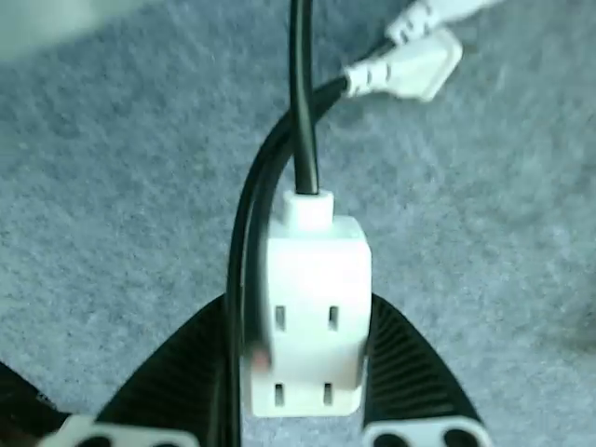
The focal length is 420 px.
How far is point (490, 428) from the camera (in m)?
0.245
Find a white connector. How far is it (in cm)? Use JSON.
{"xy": [413, 70], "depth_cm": 14.2}
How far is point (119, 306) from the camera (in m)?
0.216
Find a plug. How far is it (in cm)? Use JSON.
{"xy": [423, 16], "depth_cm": 14.6}
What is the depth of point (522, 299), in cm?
19.9
